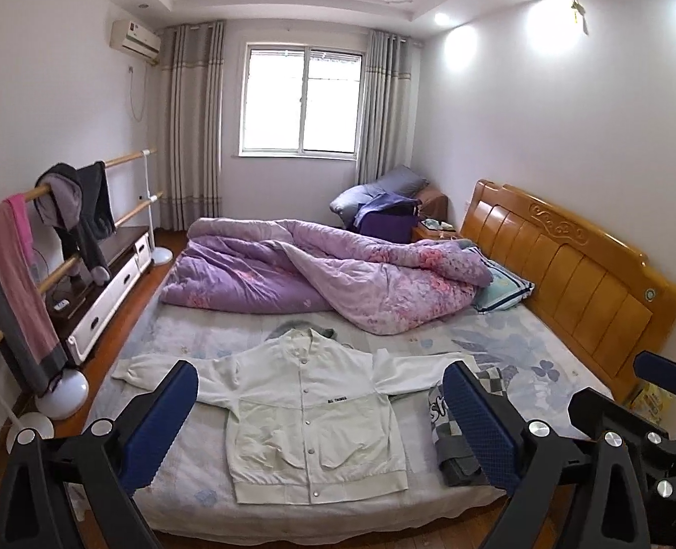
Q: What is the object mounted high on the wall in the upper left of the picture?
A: An air conditioner.
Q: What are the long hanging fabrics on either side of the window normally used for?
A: They are normally used to block light and provide privacy.
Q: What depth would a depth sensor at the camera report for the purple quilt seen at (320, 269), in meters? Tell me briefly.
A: Depth: 1.37 m.
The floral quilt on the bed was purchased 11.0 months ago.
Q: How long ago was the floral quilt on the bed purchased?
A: The floral quilt was purchased 11.0 months ago.
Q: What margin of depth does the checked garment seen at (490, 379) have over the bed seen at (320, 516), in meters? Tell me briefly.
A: Depth difference is 0.27 m.
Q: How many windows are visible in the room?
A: There is one window visible in the room.
